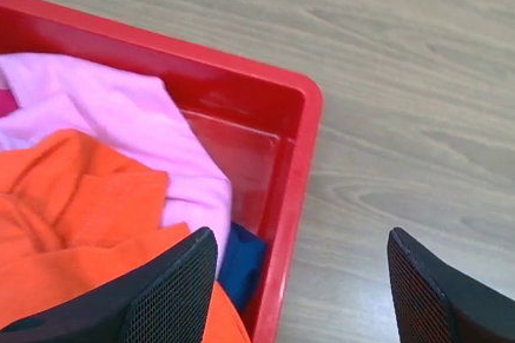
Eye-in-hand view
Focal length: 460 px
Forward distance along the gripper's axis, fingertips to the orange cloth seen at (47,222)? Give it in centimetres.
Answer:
6.0 cm
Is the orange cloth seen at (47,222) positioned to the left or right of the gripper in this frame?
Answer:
left
